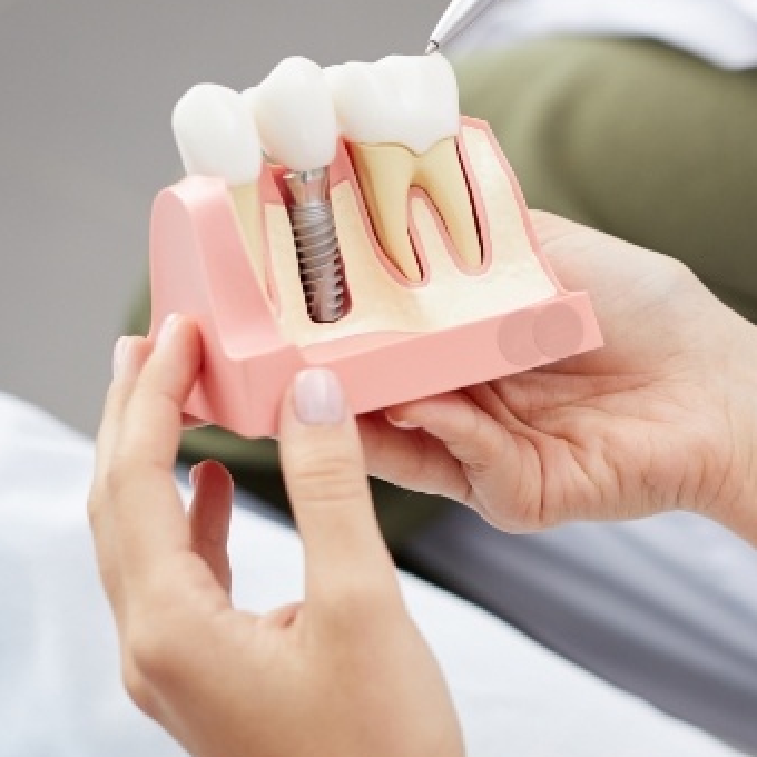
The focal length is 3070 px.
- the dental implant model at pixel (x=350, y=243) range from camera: 66.1cm
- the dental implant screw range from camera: 64.8cm
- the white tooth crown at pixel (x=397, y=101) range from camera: 65.1cm
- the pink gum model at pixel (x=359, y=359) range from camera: 62.6cm
